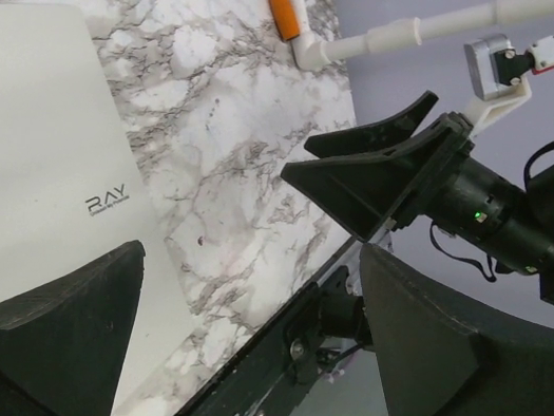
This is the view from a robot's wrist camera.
[request] So how far away from us is the surface at (304, 320) in this picture in centimetres? Return JSON.
[reply] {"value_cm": 57.4}
[request] the camera and the surface at (121, 397) more than 25 cm apart? Return JSON.
[reply] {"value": true}
[request] depth from camera for the surface at (45, 55)
(Unit: centimetres) Return JSON.
[reply] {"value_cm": 30.0}
[request] Does the surface at (360, 174) fall at a range of less than 20 cm from the camera? Return JSON.
[reply] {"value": false}
[request] How far into the scene is the surface at (159, 231), counting from the camera in centimetres? Return JSON.
[reply] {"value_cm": 38.6}
[request] The surface at (473, 216) vs the surface at (376, 305): is the first one nearer the camera? Return JSON.
[reply] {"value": false}
